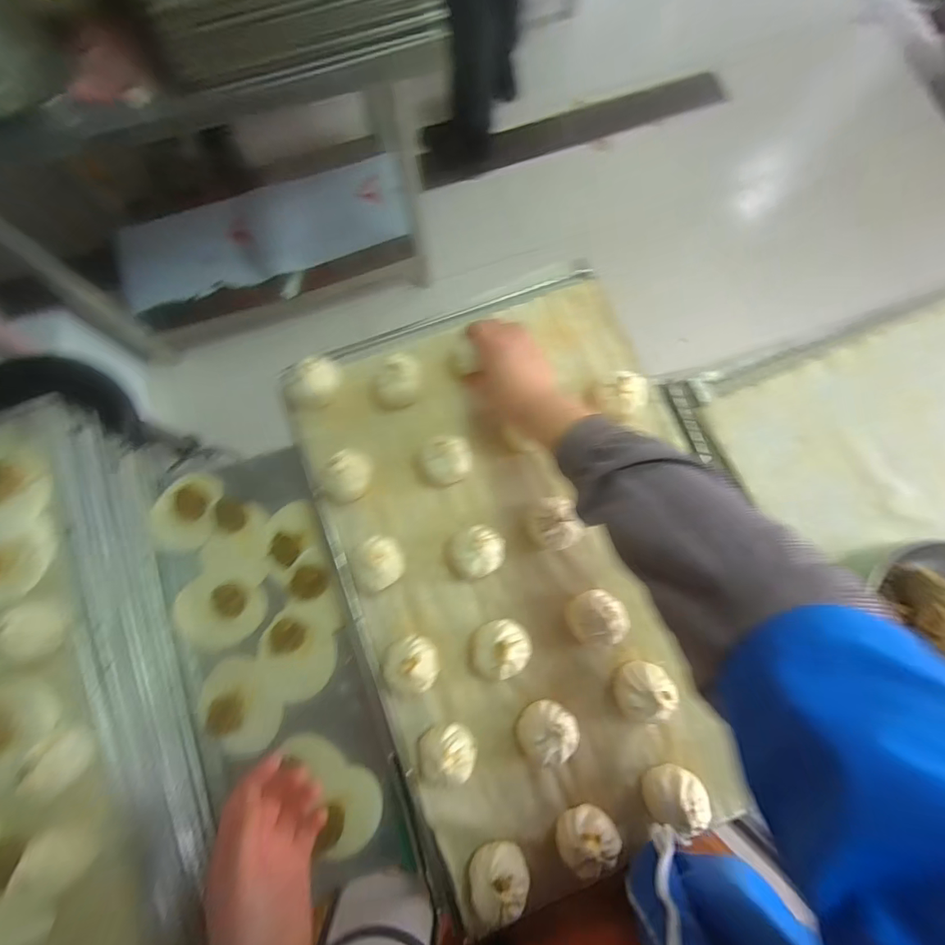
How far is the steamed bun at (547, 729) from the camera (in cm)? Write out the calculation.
Endpoints: (547, 699), (547, 766)
Real size: about 6.2 cm
Apparent size = 766 - 699 = 67 px
Focal length: about 460 px
Distance from the camera = focal length * real size / apparent size = 460 * 6.2 / 67 = 42.6 cm
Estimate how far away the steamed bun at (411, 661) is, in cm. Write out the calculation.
Endpoints: (411, 634), (411, 695)
Real size: about 5.9 cm
Apparent size = 695 - 634 = 61 px
Distance from the camera = focal length * real size / apparent size = 460 * 5.9 / 61 = 44.5 cm
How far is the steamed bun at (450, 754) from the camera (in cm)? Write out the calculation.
Endpoints: (452, 722), (452, 785)
Real size: about 5.8 cm
Apparent size = 785 - 722 = 63 px
Distance from the camera = focal length * real size / apparent size = 460 * 5.8 / 63 = 42.3 cm
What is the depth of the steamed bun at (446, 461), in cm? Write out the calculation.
Endpoints: (418, 461), (473, 461)
Real size: about 5.9 cm
Apparent size = 473 - 418 = 55 px
Distance from the camera = focal length * real size / apparent size = 460 * 5.9 / 55 = 49.3 cm
